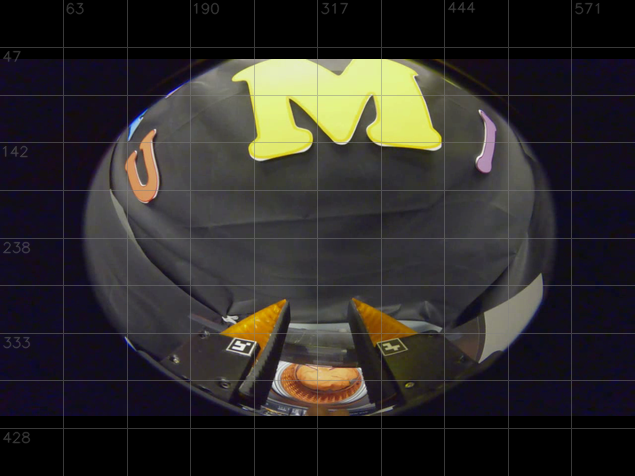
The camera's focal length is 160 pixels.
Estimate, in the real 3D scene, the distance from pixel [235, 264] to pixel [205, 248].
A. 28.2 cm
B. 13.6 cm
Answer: B. 13.6 cm
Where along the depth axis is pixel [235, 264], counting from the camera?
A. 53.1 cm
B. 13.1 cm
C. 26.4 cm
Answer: A. 53.1 cm
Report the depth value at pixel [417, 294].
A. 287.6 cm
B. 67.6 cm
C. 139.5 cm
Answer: B. 67.6 cm
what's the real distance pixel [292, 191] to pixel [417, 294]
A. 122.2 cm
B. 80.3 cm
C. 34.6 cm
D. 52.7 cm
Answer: B. 80.3 cm
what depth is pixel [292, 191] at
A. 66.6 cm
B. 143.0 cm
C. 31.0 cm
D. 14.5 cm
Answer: C. 31.0 cm
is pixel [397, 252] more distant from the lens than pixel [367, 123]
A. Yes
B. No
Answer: A. Yes
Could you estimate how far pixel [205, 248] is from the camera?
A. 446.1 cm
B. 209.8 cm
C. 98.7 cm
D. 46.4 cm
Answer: D. 46.4 cm
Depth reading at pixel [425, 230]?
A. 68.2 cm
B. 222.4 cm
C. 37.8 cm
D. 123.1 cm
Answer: C. 37.8 cm
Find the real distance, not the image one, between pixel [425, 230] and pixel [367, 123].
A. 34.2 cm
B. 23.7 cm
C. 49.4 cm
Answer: A. 34.2 cm
